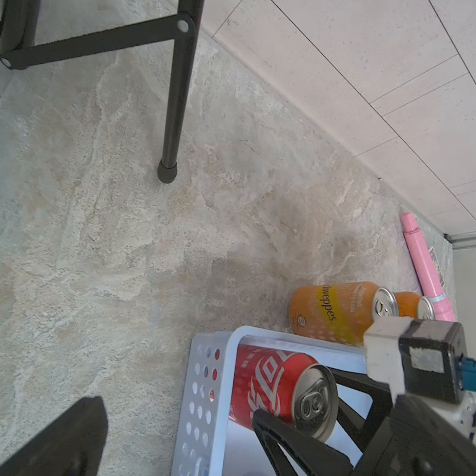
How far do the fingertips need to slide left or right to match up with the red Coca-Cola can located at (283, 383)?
0.9 inches right
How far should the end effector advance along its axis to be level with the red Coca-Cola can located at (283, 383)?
3.5 inches
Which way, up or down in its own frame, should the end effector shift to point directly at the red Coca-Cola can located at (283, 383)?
down
